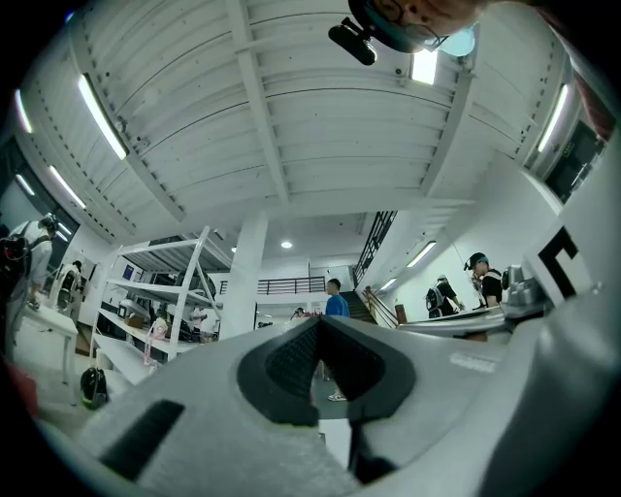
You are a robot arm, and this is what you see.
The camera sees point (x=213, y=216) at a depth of 204 cm.
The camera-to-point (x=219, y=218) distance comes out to 201 cm.
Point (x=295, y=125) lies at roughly 126 cm from the camera.
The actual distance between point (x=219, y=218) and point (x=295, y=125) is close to 170 cm.
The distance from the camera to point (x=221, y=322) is 110 cm.
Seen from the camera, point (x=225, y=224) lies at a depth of 207 cm.
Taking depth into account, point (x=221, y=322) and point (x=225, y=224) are 151 cm apart.
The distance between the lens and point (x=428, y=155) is 147 cm.
